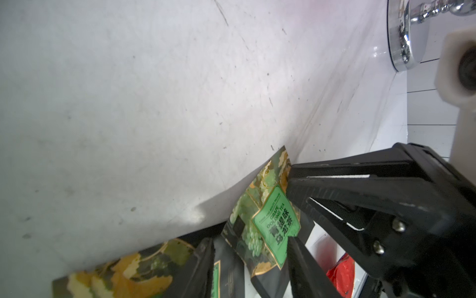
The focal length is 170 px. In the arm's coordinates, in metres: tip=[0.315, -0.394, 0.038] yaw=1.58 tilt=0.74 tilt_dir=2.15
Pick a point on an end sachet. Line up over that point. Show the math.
End sachet: at (268, 227)
Going straight down, the gripper lands at: (233, 233)
Offset right in the picture ≈ 0.023 m
Offset up in the picture ≈ 0.000 m
Picture right, in the arm's axes = (cos(yaw), sin(yaw)) = (cos(1.58), sin(1.58)) = (-0.009, 1.000)
Picture up, in the arm's axes = (-sin(yaw), cos(yaw)) = (-1.000, -0.009)
Move = offset right * picture right + offset up * picture up = 0.023 * (-0.009, 1.000) + 0.000 * (-1.000, -0.009) = (0.000, 0.023) m
Goal = tip + move = (0.315, -0.394) + (0.000, 0.023) = (0.315, -0.371) m
Distance to move = sqrt(0.000^2 + 0.023^2) = 0.023 m
Lined up before moving (within 0.02 m)? 0.023 >= 0.02, so no
